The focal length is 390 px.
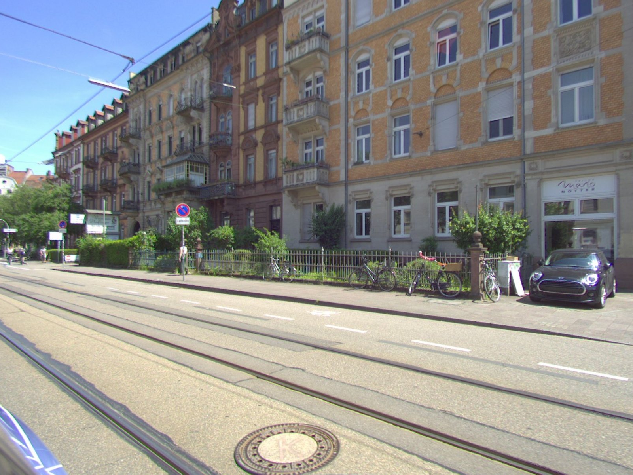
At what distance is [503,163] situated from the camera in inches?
635

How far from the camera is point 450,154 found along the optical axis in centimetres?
1778

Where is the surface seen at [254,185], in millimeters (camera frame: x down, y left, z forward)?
(-3598, 4349, 28029)

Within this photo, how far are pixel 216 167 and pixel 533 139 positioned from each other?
23.2m

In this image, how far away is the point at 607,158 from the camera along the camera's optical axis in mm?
13528

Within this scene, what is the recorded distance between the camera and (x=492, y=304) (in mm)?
9449

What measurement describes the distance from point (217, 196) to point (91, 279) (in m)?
10.5

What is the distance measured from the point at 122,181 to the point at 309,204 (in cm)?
2715

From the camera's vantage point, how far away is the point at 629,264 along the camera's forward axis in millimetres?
12938

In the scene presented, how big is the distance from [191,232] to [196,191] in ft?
30.8

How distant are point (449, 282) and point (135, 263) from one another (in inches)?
893

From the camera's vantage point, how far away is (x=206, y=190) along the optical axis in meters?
31.9

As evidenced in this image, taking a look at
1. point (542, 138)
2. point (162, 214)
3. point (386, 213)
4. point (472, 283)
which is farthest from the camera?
point (162, 214)

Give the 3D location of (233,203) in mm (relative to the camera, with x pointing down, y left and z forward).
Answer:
(-2465, 6097, 29397)

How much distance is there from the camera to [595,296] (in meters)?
9.40

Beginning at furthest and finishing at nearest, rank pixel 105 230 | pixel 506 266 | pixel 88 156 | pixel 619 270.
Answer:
pixel 88 156
pixel 105 230
pixel 619 270
pixel 506 266

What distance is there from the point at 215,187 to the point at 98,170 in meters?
28.3

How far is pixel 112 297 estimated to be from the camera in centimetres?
1231

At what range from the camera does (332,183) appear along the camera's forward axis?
22.6m

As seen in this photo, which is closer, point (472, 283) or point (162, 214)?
point (472, 283)

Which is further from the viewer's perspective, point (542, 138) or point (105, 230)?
point (105, 230)

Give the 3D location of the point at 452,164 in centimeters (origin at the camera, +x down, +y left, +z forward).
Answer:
(-319, -619, 1759)

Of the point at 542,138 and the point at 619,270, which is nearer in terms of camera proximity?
the point at 619,270
